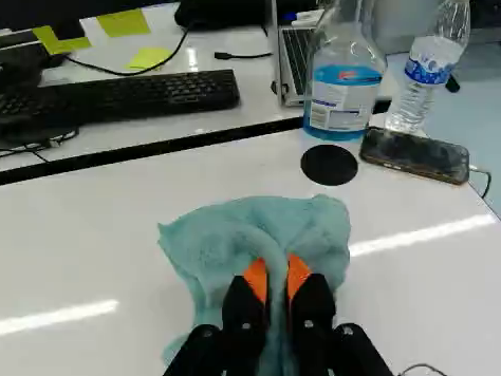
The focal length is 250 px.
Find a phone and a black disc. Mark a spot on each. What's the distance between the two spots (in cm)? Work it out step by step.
Phone: pixel (432, 158), depth ≈ 39.5 cm
Black disc: pixel (327, 164), depth ≈ 40.4 cm
Gap in the image plane ≈ 16.5 cm
Depth gap = 40.4 - 39.5 = 0.9 cm
Distance = √(gap in the image plane² + depth gap²) = √(16.5² + 0.9²) = 16.5 cm
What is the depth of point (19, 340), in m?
0.26
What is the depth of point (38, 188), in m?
0.38
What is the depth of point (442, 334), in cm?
27.2
